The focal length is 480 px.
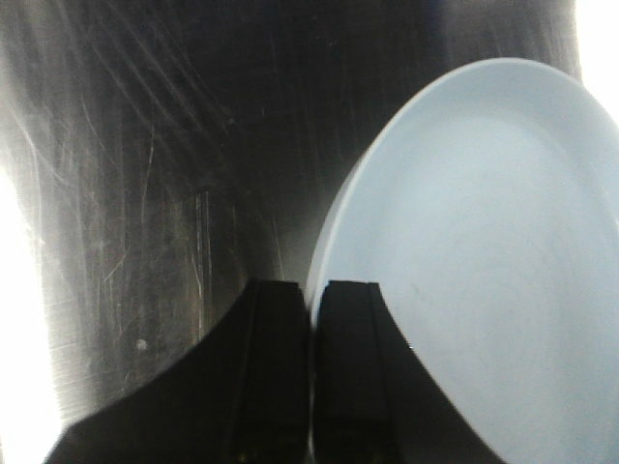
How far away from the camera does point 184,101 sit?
0.215 metres

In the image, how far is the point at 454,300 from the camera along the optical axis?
15.9 centimetres

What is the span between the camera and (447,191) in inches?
6.30

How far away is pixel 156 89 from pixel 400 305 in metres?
0.140

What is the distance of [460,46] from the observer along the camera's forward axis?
0.243 metres

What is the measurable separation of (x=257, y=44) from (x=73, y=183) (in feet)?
0.342

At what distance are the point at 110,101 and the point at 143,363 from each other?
11.0 cm

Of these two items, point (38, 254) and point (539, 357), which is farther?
point (38, 254)

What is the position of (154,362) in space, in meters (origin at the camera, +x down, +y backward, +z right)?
(0.063, -0.196, -0.059)

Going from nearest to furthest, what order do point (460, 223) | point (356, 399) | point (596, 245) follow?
point (356, 399) < point (460, 223) < point (596, 245)

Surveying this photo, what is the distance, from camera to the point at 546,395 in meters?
0.168

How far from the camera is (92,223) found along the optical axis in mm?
197

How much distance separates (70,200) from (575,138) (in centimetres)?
19.7

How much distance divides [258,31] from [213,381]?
19.3 centimetres

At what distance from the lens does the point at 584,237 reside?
18.3cm

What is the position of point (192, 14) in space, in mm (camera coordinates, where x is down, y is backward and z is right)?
(-89, -222, -48)

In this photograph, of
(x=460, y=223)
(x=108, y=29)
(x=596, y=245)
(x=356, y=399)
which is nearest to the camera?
(x=356, y=399)

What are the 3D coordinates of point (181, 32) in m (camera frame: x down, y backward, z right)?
(-0.080, -0.219, -0.053)

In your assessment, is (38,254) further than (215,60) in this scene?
No

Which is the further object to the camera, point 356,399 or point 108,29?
point 108,29

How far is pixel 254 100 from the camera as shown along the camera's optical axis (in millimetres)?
226

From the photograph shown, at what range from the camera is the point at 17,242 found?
19.2 centimetres
